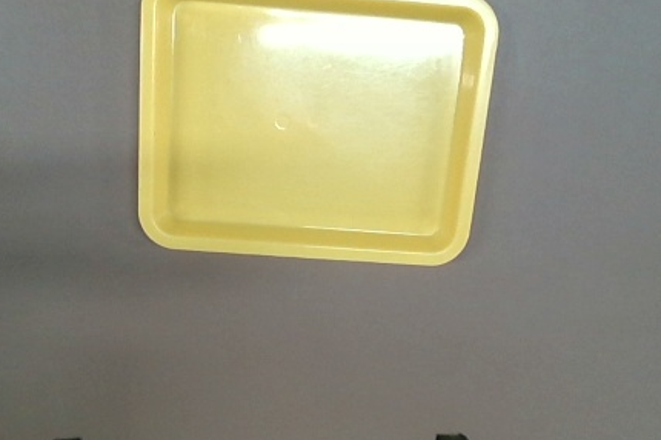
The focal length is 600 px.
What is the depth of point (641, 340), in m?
0.66
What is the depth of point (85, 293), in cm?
63.6
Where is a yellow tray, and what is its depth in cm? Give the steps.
Location: (315, 111)
Endpoints: (141, 106), (483, 131)
Size in pixels = sqrt((483 - 141)^2 + (131 - 106)^2) = 343 px
Real size: about 33.1 cm
Distance from the camera = focal length * real size / size in pixels = 600 * 33.1 / 343 = 57.9 cm
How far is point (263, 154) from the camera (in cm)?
60.4
